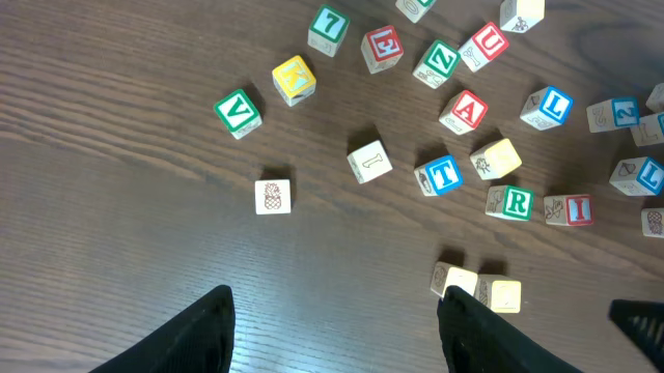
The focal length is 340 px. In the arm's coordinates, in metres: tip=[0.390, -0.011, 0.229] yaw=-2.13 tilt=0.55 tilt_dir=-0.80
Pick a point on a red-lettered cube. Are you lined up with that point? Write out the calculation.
Red-lettered cube: at (464, 112)
Going straight down, the gripper lands at: (298, 240)
Gap right in the image ≈ 0.156 m
Gap up in the image ≈ 0.125 m
Image right, in the arm's axes = (cos(yaw), sin(yaw)) = (cos(-2.13), sin(-2.13)) = (-0.531, -0.848)
Image up, in the arm's axes = (-sin(yaw), cos(yaw)) = (0.848, -0.531)
Move = gap right * image right + gap up * image up = 0.156 * (-0.531, -0.848) + 0.125 * (0.848, -0.531) = (0.023, -0.199) m
New position = tip + move = (0.390, -0.011) + (0.023, -0.199) = (0.413, -0.210) m
Length of the move = sqrt(0.023^2 + (-0.199)^2) = 0.200 m
Lined up (within 0.02 m)? 0.200 >= 0.02, so no
